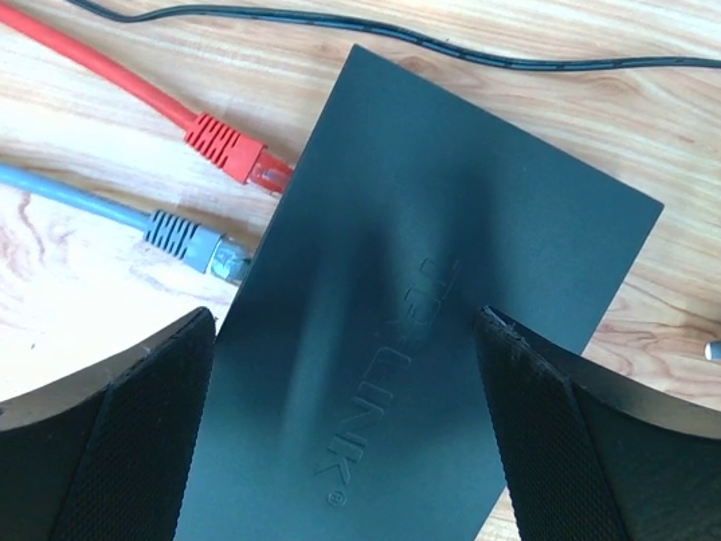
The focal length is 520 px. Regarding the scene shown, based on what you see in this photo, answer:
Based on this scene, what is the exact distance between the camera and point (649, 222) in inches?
5.85

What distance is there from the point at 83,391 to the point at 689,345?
187mm

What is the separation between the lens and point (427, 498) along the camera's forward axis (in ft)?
0.527

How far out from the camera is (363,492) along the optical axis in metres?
0.159

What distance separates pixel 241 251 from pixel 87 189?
58 millimetres

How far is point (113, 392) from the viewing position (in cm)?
8.7

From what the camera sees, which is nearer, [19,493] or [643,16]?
[19,493]

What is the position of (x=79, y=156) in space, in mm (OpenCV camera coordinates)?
(-91, -37, 164)

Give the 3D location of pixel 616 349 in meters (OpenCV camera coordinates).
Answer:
(0.088, 0.027, 0.181)

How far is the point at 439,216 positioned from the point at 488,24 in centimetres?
6.7

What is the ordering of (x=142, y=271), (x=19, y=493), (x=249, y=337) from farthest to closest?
(x=142, y=271) → (x=249, y=337) → (x=19, y=493)

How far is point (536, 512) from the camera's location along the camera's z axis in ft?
0.352

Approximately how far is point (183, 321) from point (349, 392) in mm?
53

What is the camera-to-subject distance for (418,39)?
0.527 feet

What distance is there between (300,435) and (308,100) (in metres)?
0.104

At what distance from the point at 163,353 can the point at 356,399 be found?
0.064m

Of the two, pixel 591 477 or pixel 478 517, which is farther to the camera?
pixel 478 517

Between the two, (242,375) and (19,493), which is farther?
(242,375)

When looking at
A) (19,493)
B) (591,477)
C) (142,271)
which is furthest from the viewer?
(142,271)

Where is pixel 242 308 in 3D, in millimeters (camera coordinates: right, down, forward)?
(-34, 11, 149)

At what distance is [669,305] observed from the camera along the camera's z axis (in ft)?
0.588

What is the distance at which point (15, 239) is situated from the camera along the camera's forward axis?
168 millimetres

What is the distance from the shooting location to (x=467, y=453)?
15.9cm
